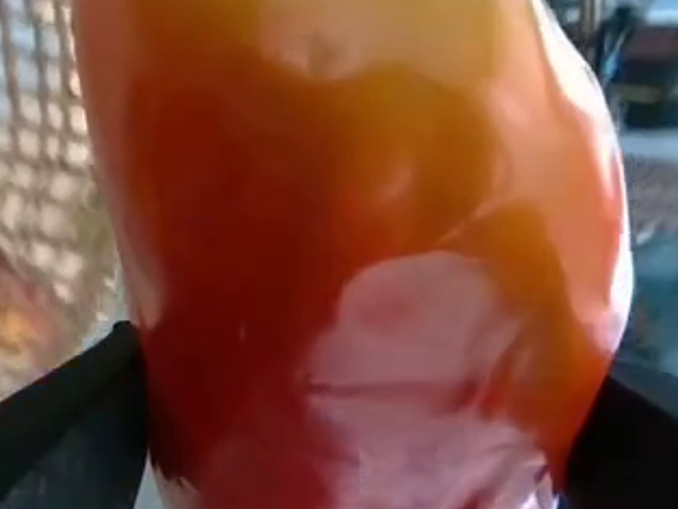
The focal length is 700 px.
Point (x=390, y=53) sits 0.069 metres from the camera.
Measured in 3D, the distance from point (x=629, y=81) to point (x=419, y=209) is 5.120 metres.
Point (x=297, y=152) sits 0.070 metres from the camera.
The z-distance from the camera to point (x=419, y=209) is 0.072 metres.
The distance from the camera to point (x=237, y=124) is 0.070 metres.
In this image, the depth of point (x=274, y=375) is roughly 0.078 metres.
